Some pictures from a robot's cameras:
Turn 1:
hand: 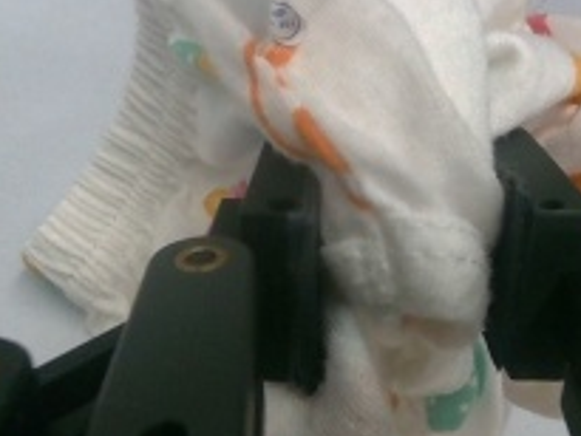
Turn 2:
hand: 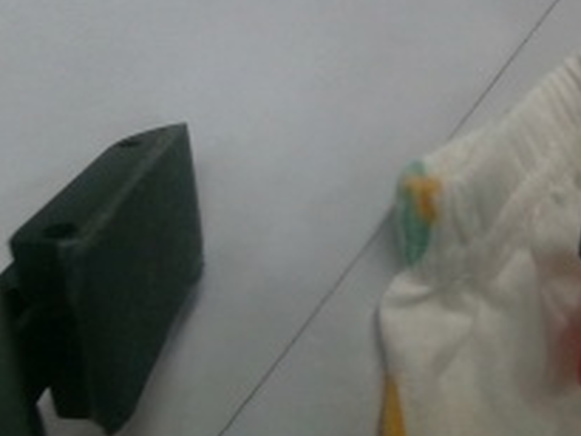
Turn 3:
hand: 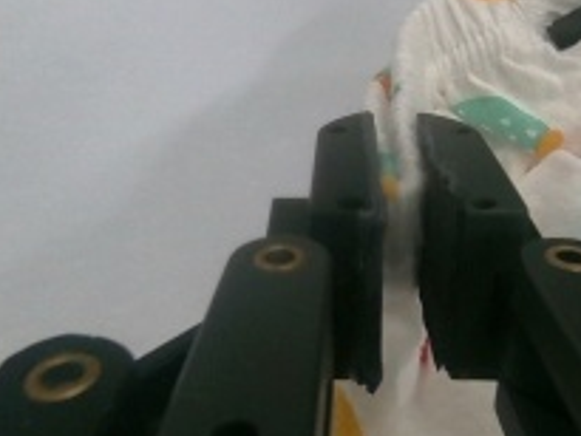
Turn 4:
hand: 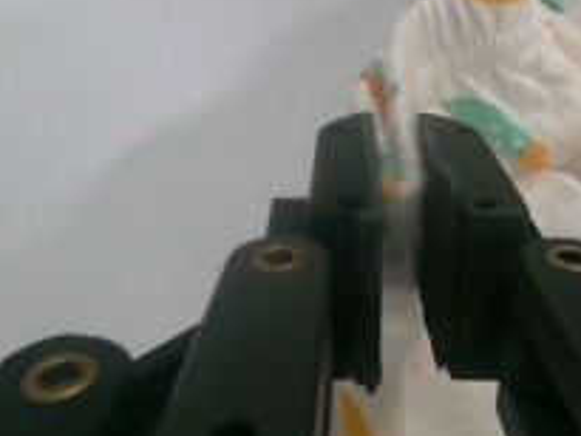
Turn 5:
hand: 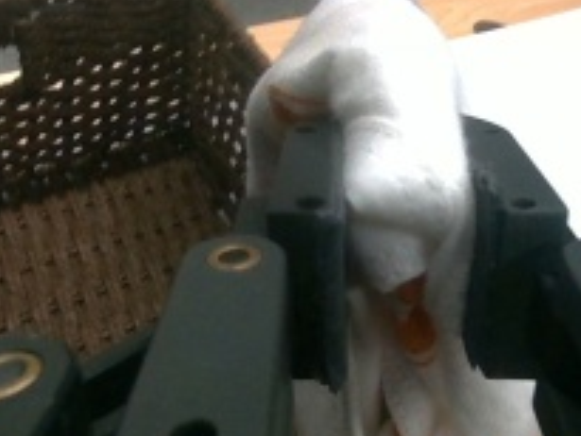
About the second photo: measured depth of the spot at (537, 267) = 9.8 cm.
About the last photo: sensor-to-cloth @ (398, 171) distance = 9.0 cm.
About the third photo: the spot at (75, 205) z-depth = 14.3 cm.
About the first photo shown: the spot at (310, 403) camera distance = 9.3 cm.
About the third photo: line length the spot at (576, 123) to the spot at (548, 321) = 8.6 cm.
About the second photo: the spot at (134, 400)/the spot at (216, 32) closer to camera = The spot at (134, 400).
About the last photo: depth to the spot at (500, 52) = 55.3 cm.
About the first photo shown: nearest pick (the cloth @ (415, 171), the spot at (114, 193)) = The cloth @ (415, 171).
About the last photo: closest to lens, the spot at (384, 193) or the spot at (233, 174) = The spot at (384, 193).
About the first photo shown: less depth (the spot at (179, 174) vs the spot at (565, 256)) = The spot at (565, 256).
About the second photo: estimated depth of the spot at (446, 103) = 12.4 cm.
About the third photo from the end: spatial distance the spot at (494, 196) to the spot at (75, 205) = 9.6 cm.
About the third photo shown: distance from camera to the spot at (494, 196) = 8.5 cm.
